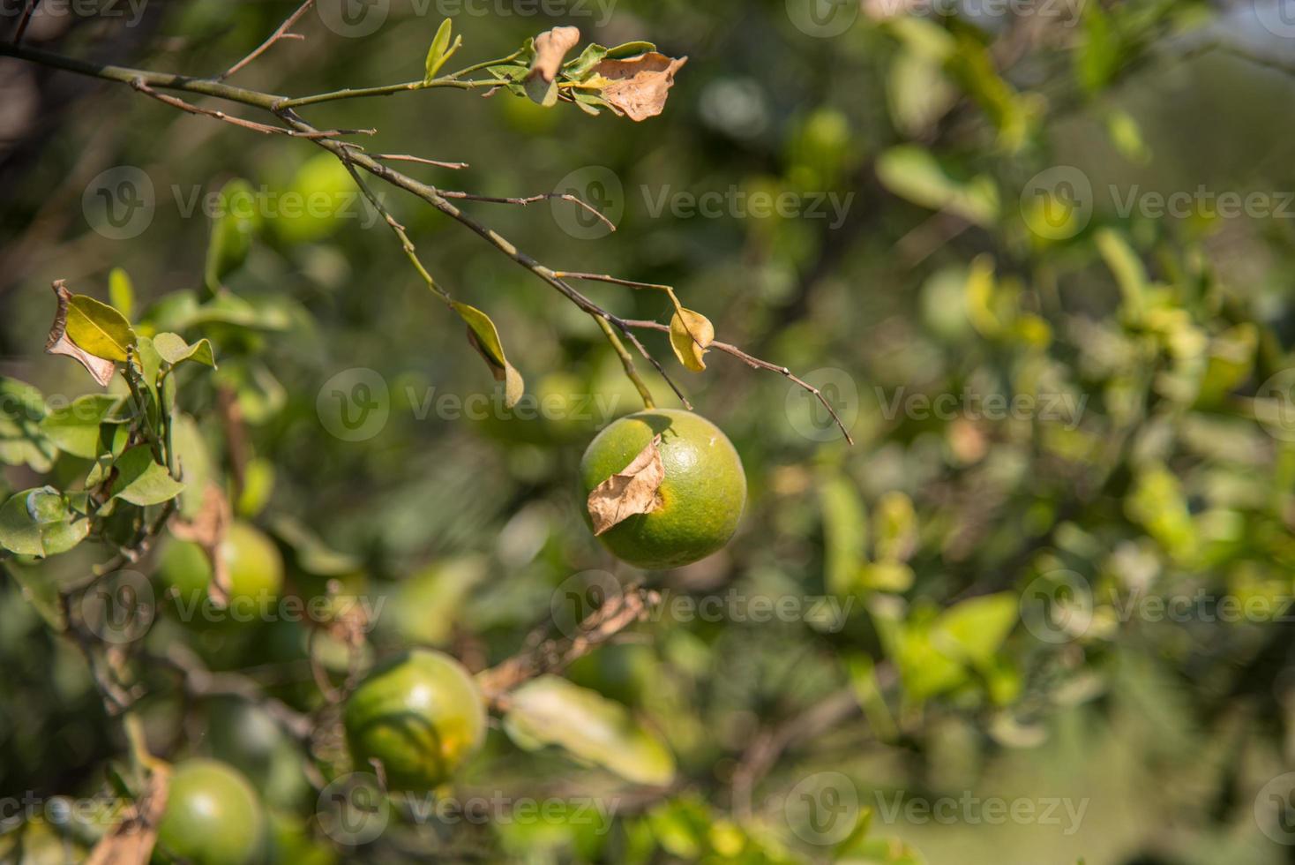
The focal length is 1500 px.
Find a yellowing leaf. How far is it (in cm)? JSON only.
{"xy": [491, 351], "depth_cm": 55.9}
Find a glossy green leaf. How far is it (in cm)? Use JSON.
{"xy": [587, 729], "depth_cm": 73.2}
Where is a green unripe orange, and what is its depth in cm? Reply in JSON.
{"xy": [680, 492], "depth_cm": 56.3}
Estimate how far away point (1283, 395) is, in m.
0.884
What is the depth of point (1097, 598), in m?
0.875
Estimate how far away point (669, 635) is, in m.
0.948
